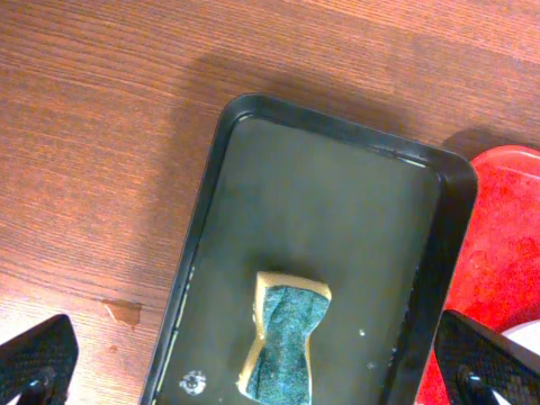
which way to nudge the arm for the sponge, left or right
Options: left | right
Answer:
right
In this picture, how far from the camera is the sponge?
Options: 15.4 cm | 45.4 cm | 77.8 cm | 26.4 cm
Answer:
26.4 cm
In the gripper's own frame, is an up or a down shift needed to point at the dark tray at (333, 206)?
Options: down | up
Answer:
down
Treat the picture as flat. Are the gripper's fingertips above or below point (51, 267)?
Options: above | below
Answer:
below
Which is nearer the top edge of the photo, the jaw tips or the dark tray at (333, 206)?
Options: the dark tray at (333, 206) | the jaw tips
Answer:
the dark tray at (333, 206)
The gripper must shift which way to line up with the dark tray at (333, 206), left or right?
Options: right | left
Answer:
right
